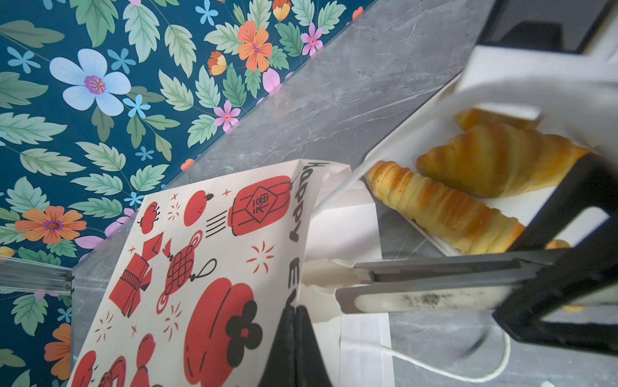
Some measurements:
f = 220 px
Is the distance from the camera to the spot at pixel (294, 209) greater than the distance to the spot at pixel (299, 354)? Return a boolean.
true
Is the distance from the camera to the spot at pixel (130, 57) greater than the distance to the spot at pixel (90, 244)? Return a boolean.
false
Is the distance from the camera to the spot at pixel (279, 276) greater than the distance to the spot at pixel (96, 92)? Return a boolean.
false
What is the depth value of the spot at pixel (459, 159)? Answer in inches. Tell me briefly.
The spot at pixel (459, 159) sits about 9.0in away.
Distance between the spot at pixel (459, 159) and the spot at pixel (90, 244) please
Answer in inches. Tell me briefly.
They're about 26.3in apart.
